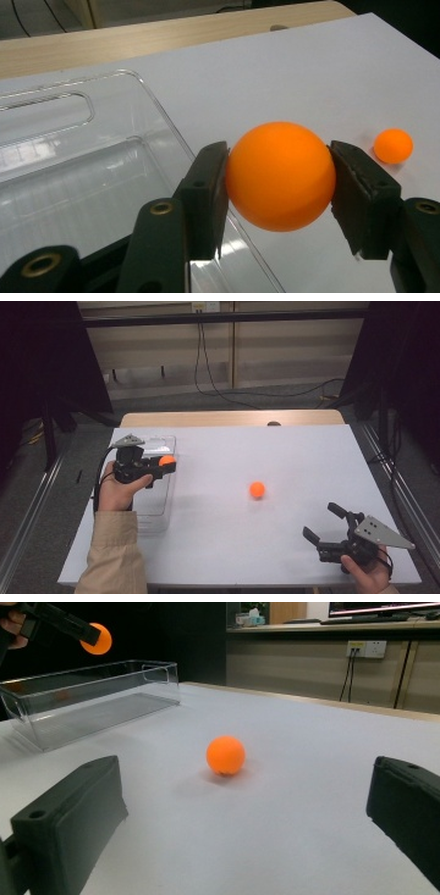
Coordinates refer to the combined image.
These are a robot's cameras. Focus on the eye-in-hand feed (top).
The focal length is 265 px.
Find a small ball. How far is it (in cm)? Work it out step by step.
Location: (394, 145)
Endpoints: (393, 128), (393, 164)
Size in pixels = 164 - 128 = 36 px
Actual size ≈ 3.9 cm
Distance from the camera = focal length * actual size / size in pixels = 265 * 3.9 / 36 = 28.7 cm
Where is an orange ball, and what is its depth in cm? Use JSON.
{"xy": [279, 176], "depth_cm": 7.5}
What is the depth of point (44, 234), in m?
0.185
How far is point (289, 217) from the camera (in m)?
0.083
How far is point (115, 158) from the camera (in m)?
0.233
